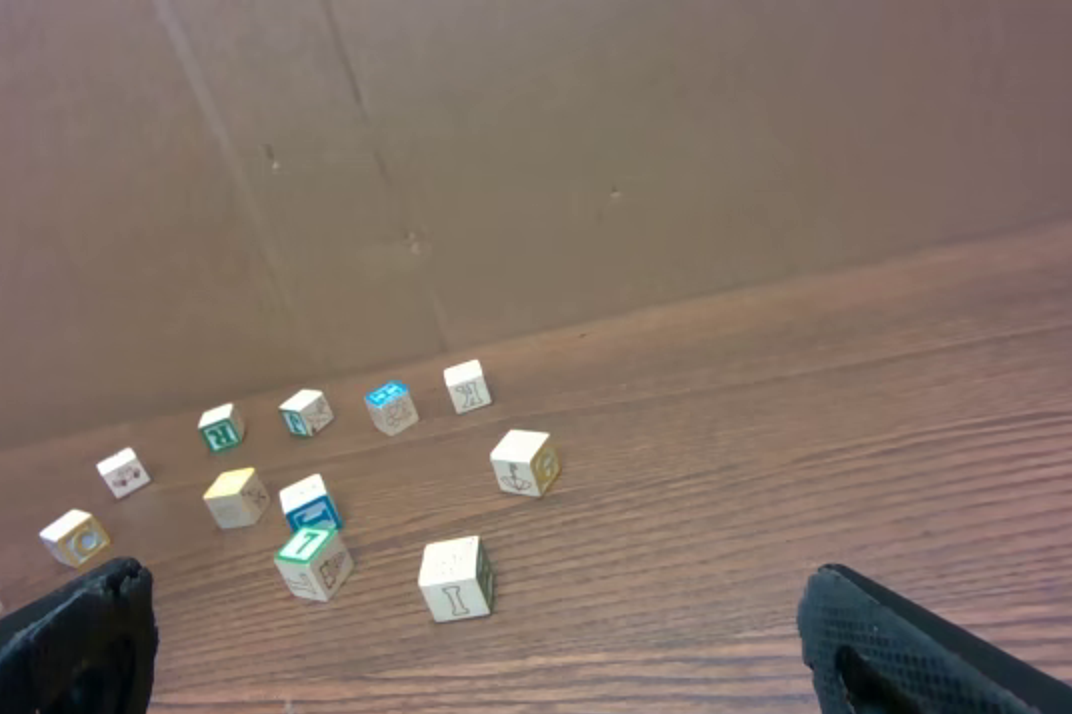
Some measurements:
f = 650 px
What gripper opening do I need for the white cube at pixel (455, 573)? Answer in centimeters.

From the image, the width of the white cube at pixel (455, 573) is estimated at 3.6 cm.

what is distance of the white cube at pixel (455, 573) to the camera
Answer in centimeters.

In camera coordinates, the white cube at pixel (455, 573) has a depth of 32.8 cm.

